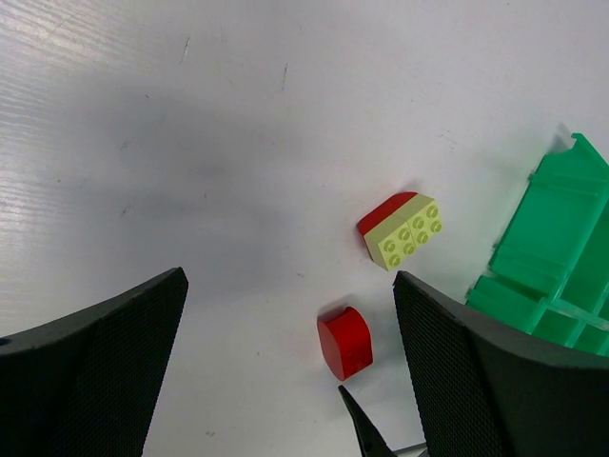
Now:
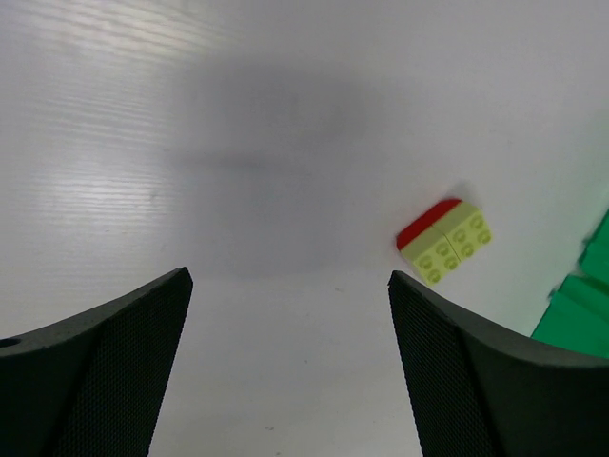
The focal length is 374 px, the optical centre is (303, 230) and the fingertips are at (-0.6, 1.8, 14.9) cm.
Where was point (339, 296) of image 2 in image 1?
[301, 282]
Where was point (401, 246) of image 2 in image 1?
[364, 231]
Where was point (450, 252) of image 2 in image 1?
[409, 238]
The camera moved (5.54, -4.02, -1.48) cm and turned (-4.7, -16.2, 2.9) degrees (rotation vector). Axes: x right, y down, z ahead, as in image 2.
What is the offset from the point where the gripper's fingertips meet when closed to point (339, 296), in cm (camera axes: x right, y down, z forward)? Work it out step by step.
In image 1: (301, 282)
Lens distortion: small
Corrected for the turn = (301, 282) rotated by (4.7, 16.2, -2.9) degrees = (411, 250)
Disparity in x = 411 − 339 = 72 px
Pixels from centre = 411 − 303 = 108 px
Depth = (focal length × move right − pixels from centre × move ahead) / disparity = (374 × 5.54 − 108 × (-1.48)) / 72 = (2071.96 − (-159.84)) / 72 = 2231.8 / 72 = 31.0 cm
Right of the camera = (x − centre x) × depth / focal length = (339 − 303) × 31.0 / 374 = 3.0 cm
Down from the camera = (y − centre y) × depth / focal length = (296 − 230) × 31.0 / 374 = 5.5 cm
Offset = (right, down, depth) − fingertips = (3.0, 5.5, 31.0) − (-0.6, 1.8, 14.9) = (3.6, 3.7, 16.1) cm
Between the fingers? no
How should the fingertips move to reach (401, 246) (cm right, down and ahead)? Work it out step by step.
In image 1: (364, 231)
Lens distortion: small
Corrected for the turn = (364, 231) rotated by (4.7, 16.2, -2.9) degrees = (481, 192)
Disparity in x = 481 − 401 = 80 px
Pixels from centre = 481 − 303 = 178 px
Depth = (focal length × move right − pixels from centre × move ahead) / disparity = (374 × 5.54 − 178 × (-1.48)) / 80 = (2071.96 − (-263.44)) / 80 = 2335.4 / 80 = 29.2 cm
Right of the camera = (x − centre x) × depth / focal length = (401 − 303) × 29.2 / 374 = 7.7 cm
Down from the camera = (y − centre y) × depth / focal length = (246 − 230) × 29.2 / 374 = 1.2 cm
Offset = (right, down, depth) − fingertips = (7.7, 1.2, 29.2) − (-0.6, 1.8, 14.9) = (8.3, -0.6, 14.3) cm
Between the fingers? no
